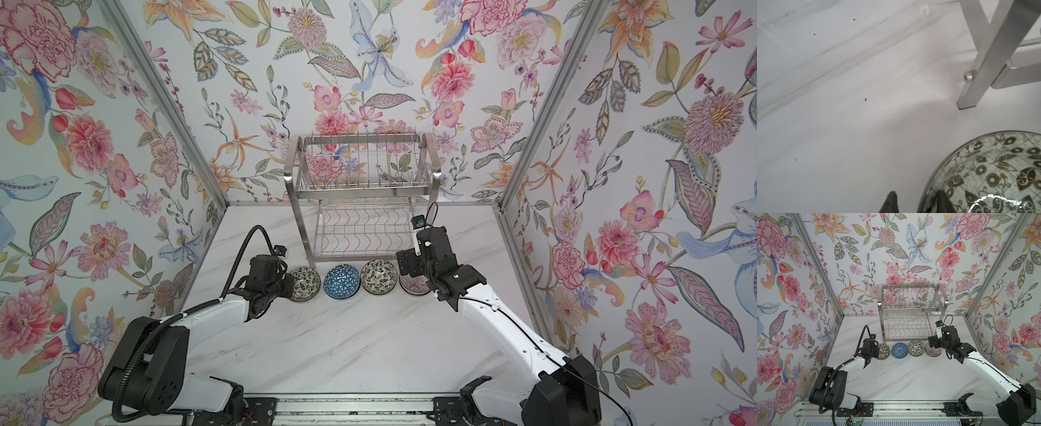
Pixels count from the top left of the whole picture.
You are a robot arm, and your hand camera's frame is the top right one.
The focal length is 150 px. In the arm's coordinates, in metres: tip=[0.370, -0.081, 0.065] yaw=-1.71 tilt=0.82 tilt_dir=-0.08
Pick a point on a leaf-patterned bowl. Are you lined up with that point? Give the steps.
Leaf-patterned bowl: at (1031, 192)
Going straight down, the gripper lands at: (916, 200)
Gap right in the picture ≈ 0.085 m
Gap up in the picture ≈ 0.002 m
Picture right, in the arm's axes = (cos(yaw), sin(yaw)) = (cos(-1.71), sin(-1.71)) = (-0.139, -0.990)
Picture up, in the arm's axes = (-sin(yaw), cos(yaw)) = (0.990, -0.139)
Move = gap right × picture right + gap up × picture up = 0.085 × (-0.139, -0.990) + 0.002 × (0.990, -0.139) = (-0.010, -0.084) m
Target = tip + move = (0.370, -0.081) + (-0.010, -0.084) = (0.360, -0.165) m
Length of the move = √((-0.010)² + (-0.084)²) = 0.085 m
Lined up (within 0.02 m)? 0.085 ≥ 0.02, so no
